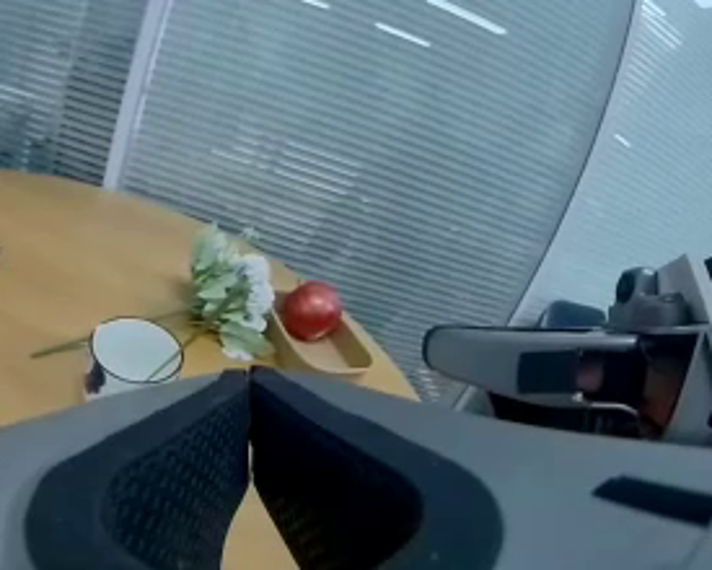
Operator: Straight-line distance, the cup at pixel [135, 351] to the spot at pixel [488, 286]? Use meters. Tell me briefly.
Robot: The distance is about 0.952 meters.
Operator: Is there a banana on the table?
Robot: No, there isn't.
Operator: How far away does the spot at pixel [410, 107] sit from the point where this was shot? Use meters. Tell me briefly.
Robot: The spot at pixel [410, 107] sits about 0.804 meters away.
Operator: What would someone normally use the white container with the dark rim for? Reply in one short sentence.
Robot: It is normally used for holding drinks.
Operator: is the spot at pixel [488, 286] nearer to camera compared to the cup at pixel [135, 351]
(Y/N)
Robot: N.
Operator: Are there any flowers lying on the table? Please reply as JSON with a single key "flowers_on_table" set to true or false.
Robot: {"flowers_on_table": true}
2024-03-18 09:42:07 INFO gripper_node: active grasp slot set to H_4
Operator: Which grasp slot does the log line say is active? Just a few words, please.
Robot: H_4
